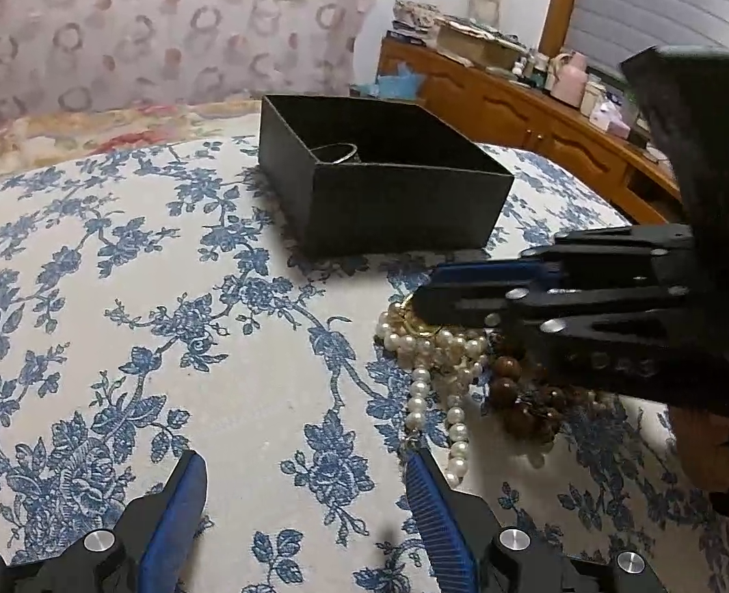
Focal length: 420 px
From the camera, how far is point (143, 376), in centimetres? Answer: The depth is 14.9 centimetres.
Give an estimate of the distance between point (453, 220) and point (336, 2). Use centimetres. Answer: It's about 213.1 centimetres.
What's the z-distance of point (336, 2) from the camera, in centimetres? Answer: I'd say 178.0 centimetres.
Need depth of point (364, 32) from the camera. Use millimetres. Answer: Maybe 2010 millimetres.
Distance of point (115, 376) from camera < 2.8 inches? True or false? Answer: False
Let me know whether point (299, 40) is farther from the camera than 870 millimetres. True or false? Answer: True
